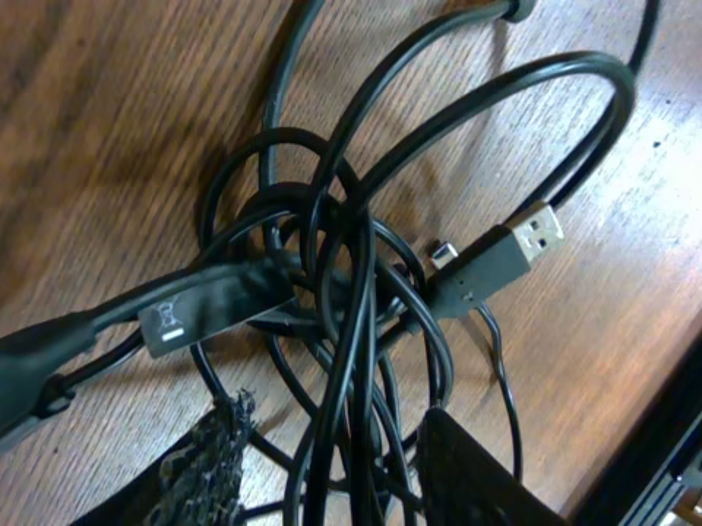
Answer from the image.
**Question:** Tell me the distance from the camera to the spot at pixel (211,164). I need it in cm. Round it.
**Answer:** 11

**Question:** Which is nearer to the camera, would you say: the spot at pixel (329,53) or the spot at pixel (408,383)?
**Answer:** spot at pixel (329,53)

**Question:** What's the depth to the spot at pixel (509,43), in cm? Round it.
**Answer:** 14

